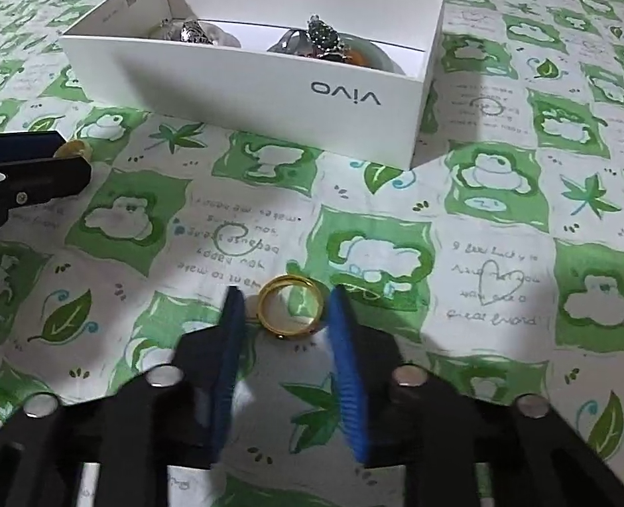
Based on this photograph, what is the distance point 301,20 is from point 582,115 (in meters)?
0.17

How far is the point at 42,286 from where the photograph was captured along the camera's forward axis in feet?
0.44

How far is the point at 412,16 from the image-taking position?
18.5 cm

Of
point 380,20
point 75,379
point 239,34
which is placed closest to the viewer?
point 75,379

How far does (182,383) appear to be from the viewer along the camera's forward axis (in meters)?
0.08

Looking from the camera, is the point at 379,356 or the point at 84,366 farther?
the point at 84,366

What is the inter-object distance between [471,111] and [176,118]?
0.14 m

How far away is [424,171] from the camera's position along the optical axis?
158mm

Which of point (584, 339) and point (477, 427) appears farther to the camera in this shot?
point (584, 339)

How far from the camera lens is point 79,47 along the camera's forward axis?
0.16 m

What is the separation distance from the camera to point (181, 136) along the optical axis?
0.576ft

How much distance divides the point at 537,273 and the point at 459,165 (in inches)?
2.21

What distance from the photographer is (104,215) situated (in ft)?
0.49

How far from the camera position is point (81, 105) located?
0.19m

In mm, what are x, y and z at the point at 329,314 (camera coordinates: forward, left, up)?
(118, -5, -18)

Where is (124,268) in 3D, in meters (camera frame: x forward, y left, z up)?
(0.138, 0.068, -0.007)

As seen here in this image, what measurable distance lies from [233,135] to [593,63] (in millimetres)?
234
